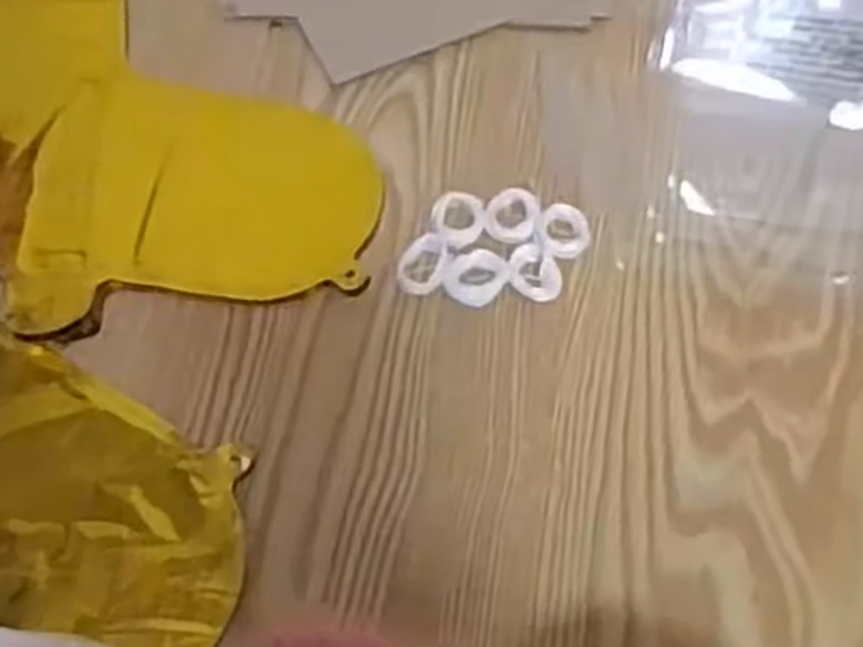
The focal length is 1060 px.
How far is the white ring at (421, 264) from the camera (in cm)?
47.8
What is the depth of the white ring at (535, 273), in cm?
47.2
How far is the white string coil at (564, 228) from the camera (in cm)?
48.0
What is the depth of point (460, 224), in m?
0.483
